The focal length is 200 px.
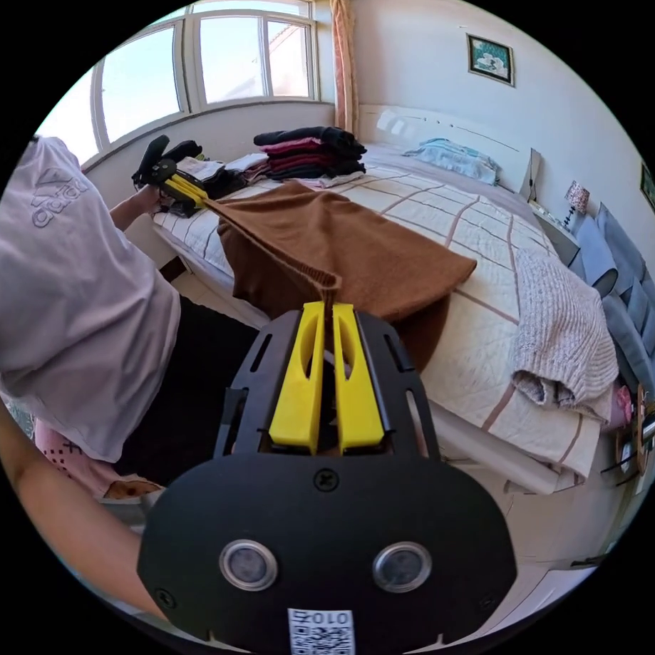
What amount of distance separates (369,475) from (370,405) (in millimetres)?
26

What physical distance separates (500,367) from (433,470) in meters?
0.228

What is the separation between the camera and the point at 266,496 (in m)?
0.040

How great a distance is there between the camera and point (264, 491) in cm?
4.1

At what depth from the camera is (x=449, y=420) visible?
0.226m

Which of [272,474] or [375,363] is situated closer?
[272,474]

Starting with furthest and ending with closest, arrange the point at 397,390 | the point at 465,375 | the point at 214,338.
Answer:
the point at 214,338, the point at 465,375, the point at 397,390

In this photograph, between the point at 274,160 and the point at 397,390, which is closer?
the point at 397,390

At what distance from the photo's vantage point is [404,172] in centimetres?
72.6

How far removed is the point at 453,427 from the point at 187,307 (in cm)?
47.6

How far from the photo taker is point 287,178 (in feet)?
1.881

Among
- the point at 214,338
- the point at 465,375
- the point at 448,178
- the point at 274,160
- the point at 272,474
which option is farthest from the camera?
the point at 448,178

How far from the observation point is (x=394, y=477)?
4.3 cm

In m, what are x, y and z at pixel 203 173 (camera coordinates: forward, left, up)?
(0.499, 0.441, 0.546)

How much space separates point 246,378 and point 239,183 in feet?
2.634

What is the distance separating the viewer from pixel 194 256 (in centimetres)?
47.9

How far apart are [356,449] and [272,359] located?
0.162 ft

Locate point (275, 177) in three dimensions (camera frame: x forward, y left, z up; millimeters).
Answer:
(590, 190, 540)

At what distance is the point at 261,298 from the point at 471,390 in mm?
351

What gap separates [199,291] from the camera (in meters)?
1.100

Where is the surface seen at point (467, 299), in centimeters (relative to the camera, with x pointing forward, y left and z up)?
(24.2, -20.0, 4.1)

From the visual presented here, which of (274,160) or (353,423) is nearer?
(353,423)

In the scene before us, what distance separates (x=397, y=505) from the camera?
3.7 cm
